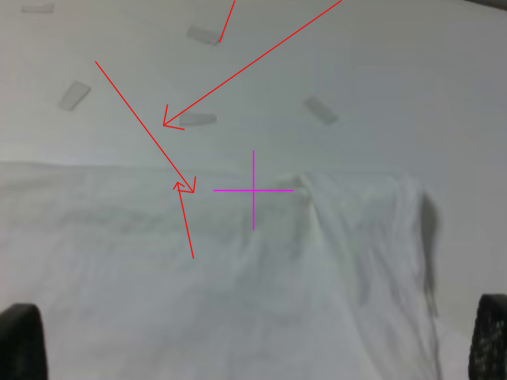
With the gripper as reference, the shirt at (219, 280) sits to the left.
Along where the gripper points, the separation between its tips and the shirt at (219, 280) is 25.4 centimetres.
